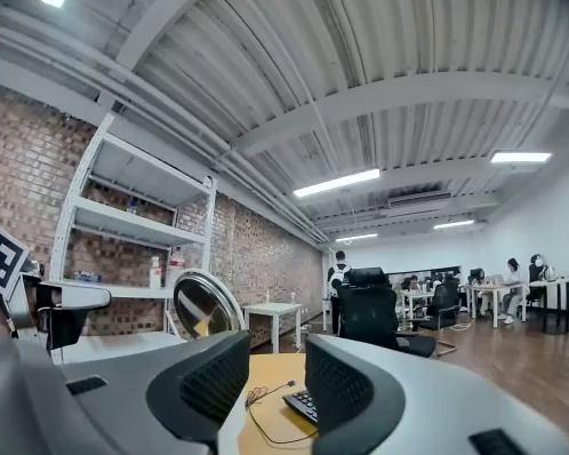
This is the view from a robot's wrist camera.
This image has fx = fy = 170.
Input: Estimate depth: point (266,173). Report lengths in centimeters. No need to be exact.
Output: Depth: 294 cm.
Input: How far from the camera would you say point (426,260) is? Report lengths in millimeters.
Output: Looks like 3936 mm.
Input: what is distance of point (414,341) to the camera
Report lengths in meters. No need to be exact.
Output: Approximately 1.19 m.
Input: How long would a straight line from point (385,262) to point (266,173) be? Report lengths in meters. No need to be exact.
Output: They're about 3.97 m apart.
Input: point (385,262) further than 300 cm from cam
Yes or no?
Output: Yes
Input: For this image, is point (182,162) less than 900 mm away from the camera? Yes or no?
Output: No
